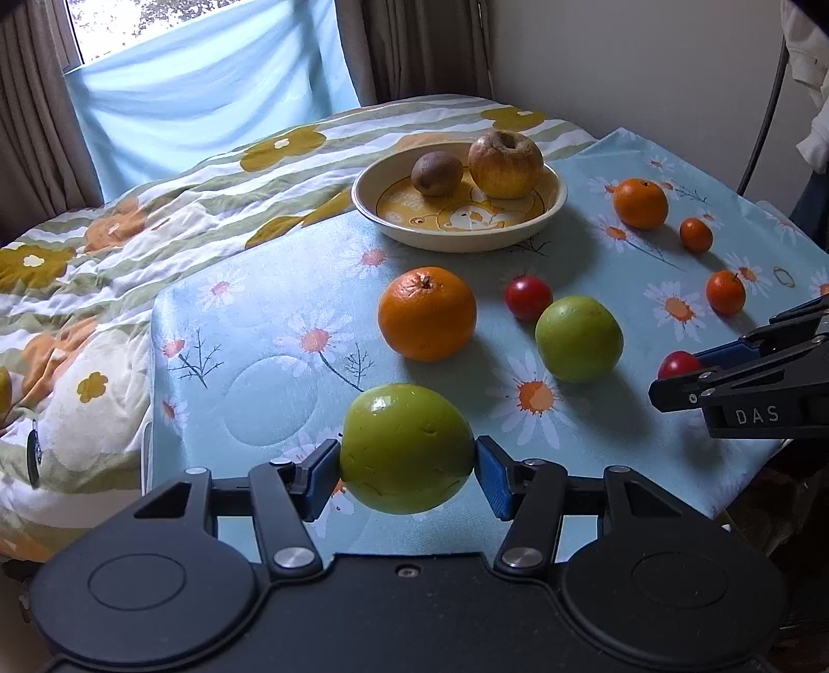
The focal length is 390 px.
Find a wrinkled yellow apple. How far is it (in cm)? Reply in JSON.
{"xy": [505, 163], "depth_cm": 30.5}
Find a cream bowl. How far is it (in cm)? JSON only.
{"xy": [552, 210], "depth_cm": 28.3}
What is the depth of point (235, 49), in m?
1.011
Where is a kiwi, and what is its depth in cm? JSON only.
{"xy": [437, 174], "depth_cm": 34.3}
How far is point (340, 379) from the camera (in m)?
0.250
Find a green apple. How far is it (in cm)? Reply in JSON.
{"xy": [407, 448], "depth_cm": 12.6}
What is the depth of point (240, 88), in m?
1.140
